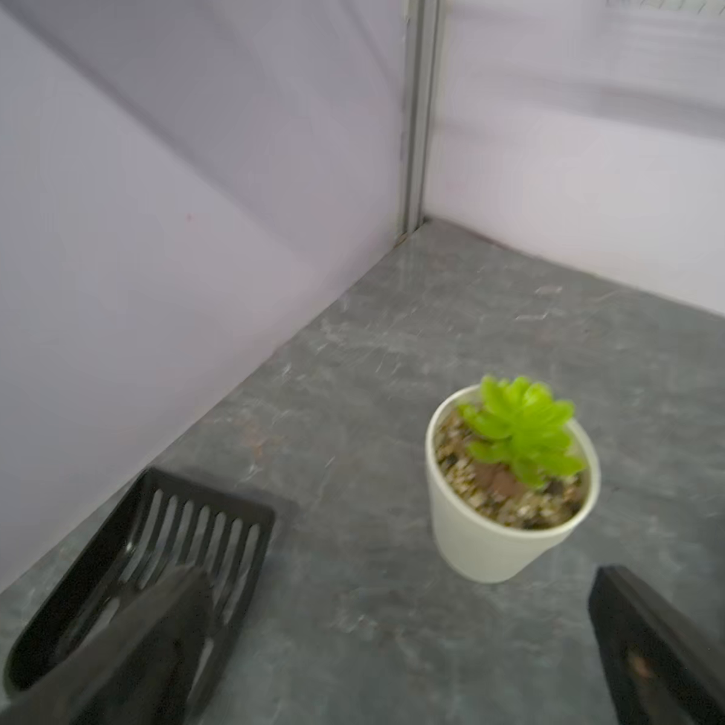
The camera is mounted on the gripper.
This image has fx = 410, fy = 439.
The potted plant at (515, 474) within 5cm of the fingers' ends? (yes/no)
Answer: no
